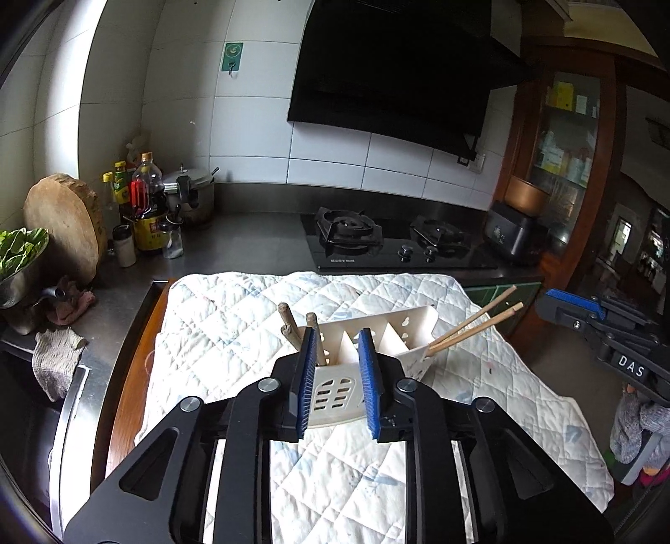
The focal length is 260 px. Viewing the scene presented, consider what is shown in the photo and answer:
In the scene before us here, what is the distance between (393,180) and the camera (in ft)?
3.660

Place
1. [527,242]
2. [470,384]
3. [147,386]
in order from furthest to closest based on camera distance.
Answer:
[527,242] → [470,384] → [147,386]

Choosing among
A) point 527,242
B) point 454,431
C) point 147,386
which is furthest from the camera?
point 527,242

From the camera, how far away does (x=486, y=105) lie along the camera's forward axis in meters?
0.898

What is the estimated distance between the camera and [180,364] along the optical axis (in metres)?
0.336

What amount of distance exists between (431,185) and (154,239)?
1.190 metres

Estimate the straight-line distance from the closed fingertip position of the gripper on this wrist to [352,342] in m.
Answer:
0.187

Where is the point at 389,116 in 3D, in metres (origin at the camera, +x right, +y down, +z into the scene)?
(0.205, -0.613, 0.883)

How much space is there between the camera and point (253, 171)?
0.948 m

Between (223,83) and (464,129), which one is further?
(464,129)

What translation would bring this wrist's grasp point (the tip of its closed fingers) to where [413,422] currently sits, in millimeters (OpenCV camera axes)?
(23, 10, -65)

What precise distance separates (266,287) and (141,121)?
908mm

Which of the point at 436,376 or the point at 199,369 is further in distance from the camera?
the point at 436,376

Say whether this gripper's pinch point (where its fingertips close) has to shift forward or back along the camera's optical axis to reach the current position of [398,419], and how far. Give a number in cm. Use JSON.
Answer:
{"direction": "back", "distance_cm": 6.1}

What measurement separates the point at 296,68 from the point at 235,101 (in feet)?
0.862

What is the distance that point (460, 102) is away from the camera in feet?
2.885

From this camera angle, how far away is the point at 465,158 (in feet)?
3.489

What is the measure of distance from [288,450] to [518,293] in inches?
43.74

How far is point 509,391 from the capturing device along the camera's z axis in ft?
1.227

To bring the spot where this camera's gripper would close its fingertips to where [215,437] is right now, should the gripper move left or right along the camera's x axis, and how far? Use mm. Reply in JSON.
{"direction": "left", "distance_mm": 39}

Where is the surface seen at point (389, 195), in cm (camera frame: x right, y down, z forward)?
(23.3, -34.3, 112.6)

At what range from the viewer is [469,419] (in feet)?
0.212

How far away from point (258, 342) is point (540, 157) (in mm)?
1553

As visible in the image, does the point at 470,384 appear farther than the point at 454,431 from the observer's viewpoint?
Yes

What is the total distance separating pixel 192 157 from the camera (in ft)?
2.758

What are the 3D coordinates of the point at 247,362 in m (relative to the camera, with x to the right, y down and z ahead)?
(-0.143, 0.145, 0.373)

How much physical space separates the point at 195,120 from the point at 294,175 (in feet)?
1.589
